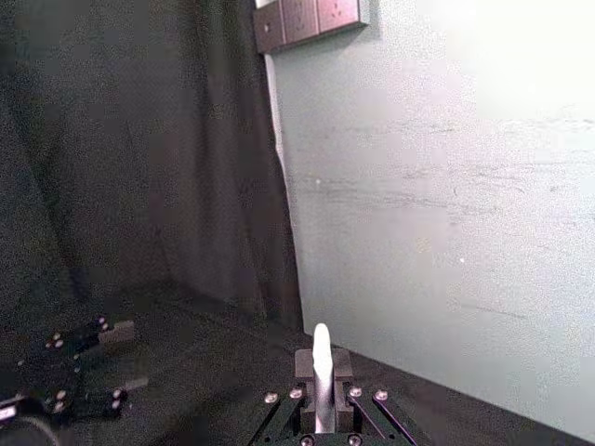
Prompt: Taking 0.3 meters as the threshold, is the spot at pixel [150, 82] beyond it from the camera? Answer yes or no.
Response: Yes.

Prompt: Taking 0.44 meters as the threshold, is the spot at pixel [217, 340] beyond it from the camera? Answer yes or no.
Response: Yes.

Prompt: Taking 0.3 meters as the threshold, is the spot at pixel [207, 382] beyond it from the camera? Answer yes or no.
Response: Yes.

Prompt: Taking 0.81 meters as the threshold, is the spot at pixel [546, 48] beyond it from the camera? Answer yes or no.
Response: No.

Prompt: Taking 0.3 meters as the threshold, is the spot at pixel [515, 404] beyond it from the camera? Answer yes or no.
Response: Yes.

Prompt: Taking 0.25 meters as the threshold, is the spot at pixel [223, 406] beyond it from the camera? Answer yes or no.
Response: Yes.

